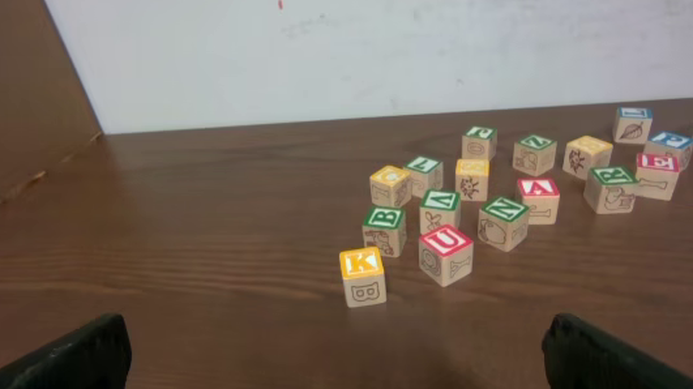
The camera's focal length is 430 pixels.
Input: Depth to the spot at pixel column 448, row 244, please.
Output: About 12.5 in.
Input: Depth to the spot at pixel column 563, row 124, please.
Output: About 20.7 in.
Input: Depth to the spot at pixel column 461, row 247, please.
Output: About 12.4 in.
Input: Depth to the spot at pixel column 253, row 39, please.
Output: About 22.9 in.
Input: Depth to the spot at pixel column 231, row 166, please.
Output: About 21.2 in.
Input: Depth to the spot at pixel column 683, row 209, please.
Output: About 14.4 in.
